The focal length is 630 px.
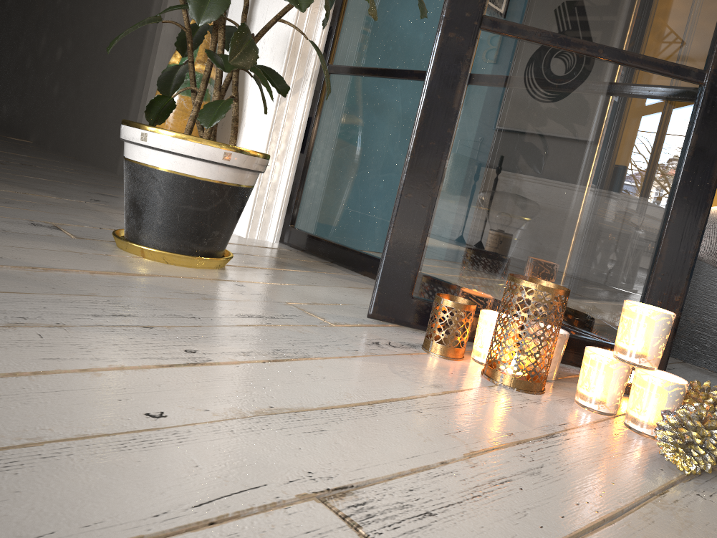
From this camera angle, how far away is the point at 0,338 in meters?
0.78

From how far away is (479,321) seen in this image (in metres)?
1.23

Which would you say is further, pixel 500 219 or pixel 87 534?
pixel 500 219

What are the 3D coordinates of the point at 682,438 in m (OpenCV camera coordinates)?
(0.44, 0.23, 0.89)

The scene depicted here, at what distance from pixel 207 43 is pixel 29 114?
3102 millimetres

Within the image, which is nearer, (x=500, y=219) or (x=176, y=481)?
(x=176, y=481)

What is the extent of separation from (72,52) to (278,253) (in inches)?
115

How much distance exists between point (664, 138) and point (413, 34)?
893mm

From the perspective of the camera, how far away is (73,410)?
0.64 metres

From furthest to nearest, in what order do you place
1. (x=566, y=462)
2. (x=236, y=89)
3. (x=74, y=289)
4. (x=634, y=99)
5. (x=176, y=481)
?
1. (x=236, y=89)
2. (x=634, y=99)
3. (x=74, y=289)
4. (x=566, y=462)
5. (x=176, y=481)

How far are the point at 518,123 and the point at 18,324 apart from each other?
972mm

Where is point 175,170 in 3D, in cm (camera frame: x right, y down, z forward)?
(-40, -22, 139)

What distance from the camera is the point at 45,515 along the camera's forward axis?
47cm

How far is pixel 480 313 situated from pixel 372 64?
3.65 feet

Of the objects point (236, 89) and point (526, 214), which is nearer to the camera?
point (526, 214)

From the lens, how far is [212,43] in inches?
59.9

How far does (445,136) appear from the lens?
128 cm

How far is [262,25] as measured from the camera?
7.23ft

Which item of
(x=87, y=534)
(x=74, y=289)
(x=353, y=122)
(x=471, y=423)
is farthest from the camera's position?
(x=353, y=122)

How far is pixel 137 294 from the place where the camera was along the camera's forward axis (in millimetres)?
1146

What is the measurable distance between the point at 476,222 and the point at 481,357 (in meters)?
0.29

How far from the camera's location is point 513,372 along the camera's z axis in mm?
1097

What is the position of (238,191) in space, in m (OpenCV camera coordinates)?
(-0.28, -0.18, 1.48)
